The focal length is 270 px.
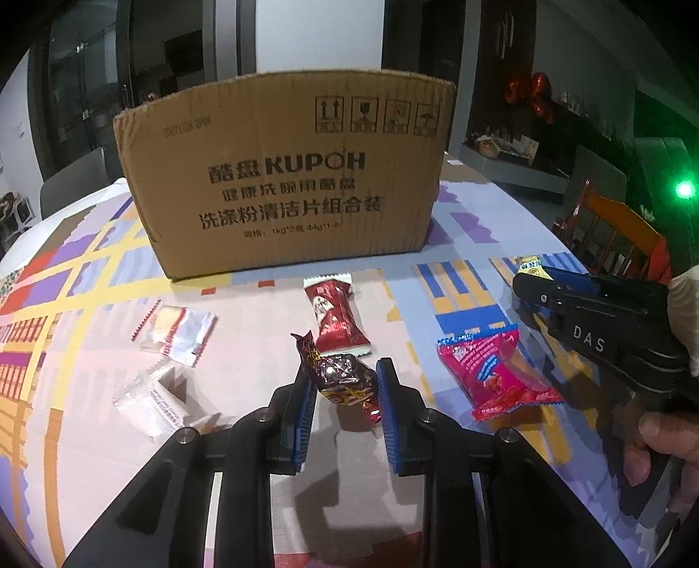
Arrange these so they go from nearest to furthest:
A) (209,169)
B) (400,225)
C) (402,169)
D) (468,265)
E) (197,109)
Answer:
1. (197,109)
2. (209,169)
3. (402,169)
4. (400,225)
5. (468,265)

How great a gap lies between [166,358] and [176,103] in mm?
164

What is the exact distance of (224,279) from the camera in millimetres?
205

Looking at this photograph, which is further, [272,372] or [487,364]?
[272,372]

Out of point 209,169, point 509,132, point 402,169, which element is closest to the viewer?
point 209,169

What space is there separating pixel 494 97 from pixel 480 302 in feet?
8.305

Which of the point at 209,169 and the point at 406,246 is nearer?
the point at 209,169

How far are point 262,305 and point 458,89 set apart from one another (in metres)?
2.749

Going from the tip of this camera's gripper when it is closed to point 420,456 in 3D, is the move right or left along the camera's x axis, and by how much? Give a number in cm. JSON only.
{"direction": "right", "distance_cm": 2.1}

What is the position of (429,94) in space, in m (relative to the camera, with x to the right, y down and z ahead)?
(0.052, -0.126, 0.127)

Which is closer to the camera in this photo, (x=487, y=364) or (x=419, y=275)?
(x=487, y=364)

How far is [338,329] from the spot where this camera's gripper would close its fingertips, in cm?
3.1

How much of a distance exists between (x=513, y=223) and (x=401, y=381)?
0.274 m

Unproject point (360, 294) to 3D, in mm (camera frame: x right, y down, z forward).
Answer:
(11, -2, 198)

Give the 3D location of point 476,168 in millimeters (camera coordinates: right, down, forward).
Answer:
(1081, -1061, 1854)

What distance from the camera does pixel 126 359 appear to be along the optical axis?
14.7 centimetres

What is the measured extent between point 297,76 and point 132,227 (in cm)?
31.5

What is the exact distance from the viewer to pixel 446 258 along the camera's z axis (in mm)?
231

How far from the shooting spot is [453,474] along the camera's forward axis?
52mm

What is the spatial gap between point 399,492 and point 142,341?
191mm

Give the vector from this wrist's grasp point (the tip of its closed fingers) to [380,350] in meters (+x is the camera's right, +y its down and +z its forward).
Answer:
(0.022, -0.001, 0.035)

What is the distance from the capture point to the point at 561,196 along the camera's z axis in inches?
83.56

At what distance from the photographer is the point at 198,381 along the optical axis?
0.472 feet

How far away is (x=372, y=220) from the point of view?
0.196 metres

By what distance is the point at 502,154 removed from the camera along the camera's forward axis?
170.5 cm

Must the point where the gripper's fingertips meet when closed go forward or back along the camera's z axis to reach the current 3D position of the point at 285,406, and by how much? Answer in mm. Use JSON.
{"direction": "back", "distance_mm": 46}

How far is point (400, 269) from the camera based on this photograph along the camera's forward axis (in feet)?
0.717
